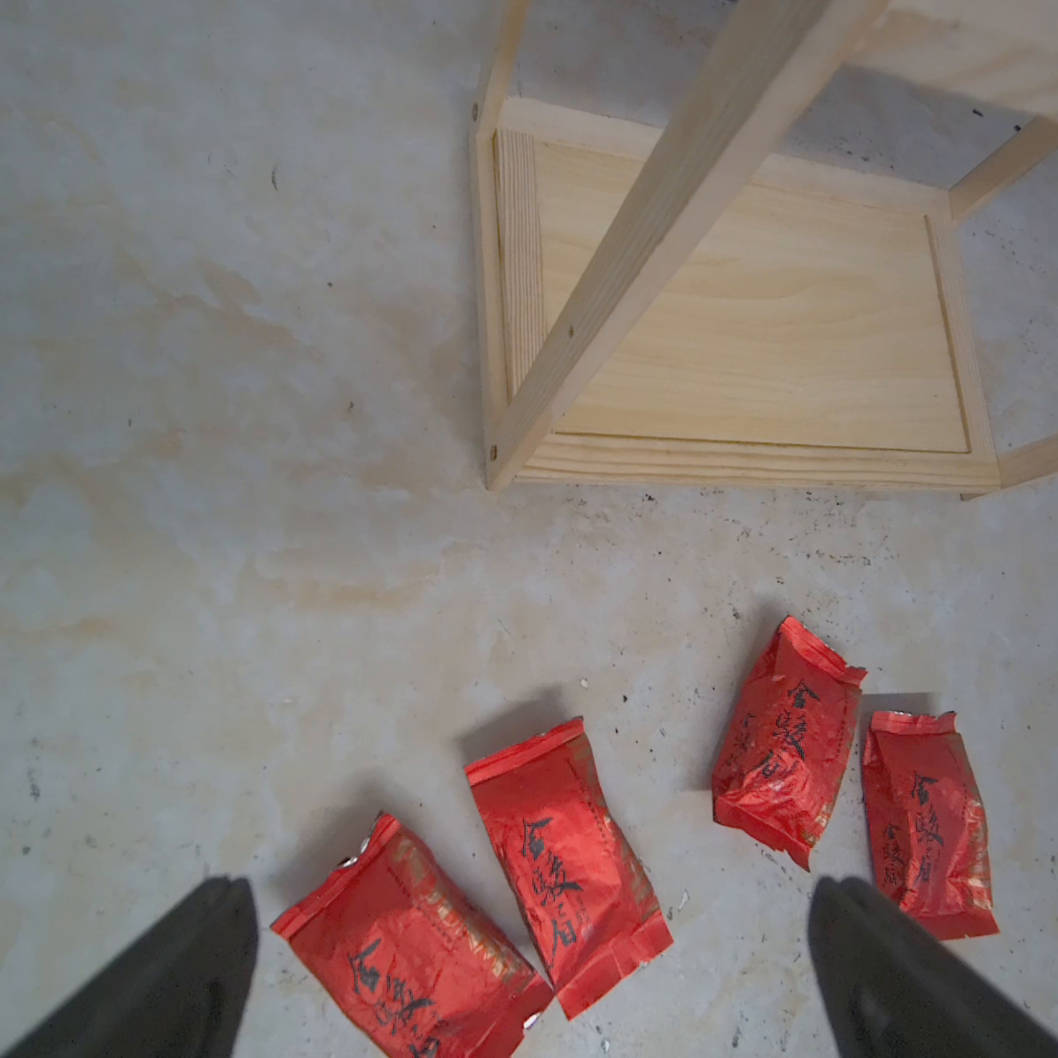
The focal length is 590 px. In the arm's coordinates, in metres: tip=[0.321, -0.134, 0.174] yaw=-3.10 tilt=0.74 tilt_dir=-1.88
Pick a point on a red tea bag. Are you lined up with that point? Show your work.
Red tea bag: at (787, 745)
Spot straight below the gripper: (397, 772)
Offset right in the picture ~ 0.169 m
Offset up in the picture ~ 0.009 m
Picture right, in the arm's axes = (cos(yaw), sin(yaw)) = (cos(-3.10), sin(-3.10)) = (-0.999, -0.042)
Picture up, in the arm's axes = (-sin(yaw), cos(yaw)) = (0.042, -0.999)
Move = offset right * picture right + offset up * picture up = 0.169 * (-0.999, -0.042) + 0.009 * (0.042, -0.999) = (-0.168, -0.016) m
Target = tip + move = (0.321, -0.134) + (-0.168, -0.016) = (0.153, -0.150) m
Length of the move = sqrt((-0.168)**2 + (-0.016)**2) = 0.169 m
Lined up (within 0.02 m)? 0.169 >= 0.02, so no
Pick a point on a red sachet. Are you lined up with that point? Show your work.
Red sachet: at (574, 871)
Spot straight below the gripper: (397, 772)
Offset right in the picture ~ 0.071 m
Offset up in the picture ~ -0.036 m
Picture right, in the arm's axes = (cos(yaw), sin(yaw)) = (cos(-3.10), sin(-3.10)) = (-0.999, -0.042)
Picture up, in the arm's axes = (-sin(yaw), cos(yaw)) = (0.042, -0.999)
Move = offset right * picture right + offset up * picture up = 0.071 * (-0.999, -0.042) + (-0.036) * (0.042, -0.999) = (-0.072, 0.033) m
Target = tip + move = (0.321, -0.134) + (-0.072, 0.033) = (0.249, -0.101) m
Length of the move = sqrt((-0.072)**2 + 0.033**2) = 0.079 m
Lined up (within 0.02 m)? 0.079 >= 0.02, so no
